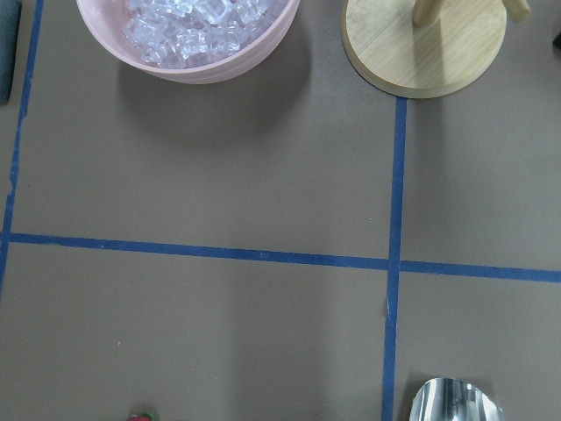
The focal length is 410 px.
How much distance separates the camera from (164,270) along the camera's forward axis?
40.1 cm

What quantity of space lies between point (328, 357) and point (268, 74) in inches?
10.98

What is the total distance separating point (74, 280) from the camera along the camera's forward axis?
1.355 ft

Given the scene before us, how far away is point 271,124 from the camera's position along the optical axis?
40.1cm

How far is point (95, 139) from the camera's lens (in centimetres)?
42.6

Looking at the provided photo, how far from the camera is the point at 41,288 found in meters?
0.417

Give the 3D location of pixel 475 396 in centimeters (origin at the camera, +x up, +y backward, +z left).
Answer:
(-15.8, -34.1, -16.3)

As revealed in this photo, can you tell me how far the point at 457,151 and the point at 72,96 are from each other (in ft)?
1.303

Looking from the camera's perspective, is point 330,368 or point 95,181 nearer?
point 330,368

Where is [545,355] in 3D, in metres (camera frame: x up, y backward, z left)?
(-0.126, -0.346, -0.226)

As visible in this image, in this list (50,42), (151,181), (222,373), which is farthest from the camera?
(50,42)

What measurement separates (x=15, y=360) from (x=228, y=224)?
0.262m

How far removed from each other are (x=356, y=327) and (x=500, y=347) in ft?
0.408

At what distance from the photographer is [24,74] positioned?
446 mm

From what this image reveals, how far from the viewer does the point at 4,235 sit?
429 millimetres

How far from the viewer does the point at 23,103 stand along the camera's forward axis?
0.443 meters

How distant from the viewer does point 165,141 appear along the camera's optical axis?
415mm

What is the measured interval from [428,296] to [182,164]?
266 millimetres

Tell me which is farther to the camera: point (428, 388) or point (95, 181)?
point (95, 181)

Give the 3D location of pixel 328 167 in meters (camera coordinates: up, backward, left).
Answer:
(0.040, -0.388, -0.045)

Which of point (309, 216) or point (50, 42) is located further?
point (50, 42)

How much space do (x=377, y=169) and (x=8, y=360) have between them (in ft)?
1.375

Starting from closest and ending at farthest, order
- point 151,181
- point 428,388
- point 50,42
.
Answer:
point 428,388, point 151,181, point 50,42
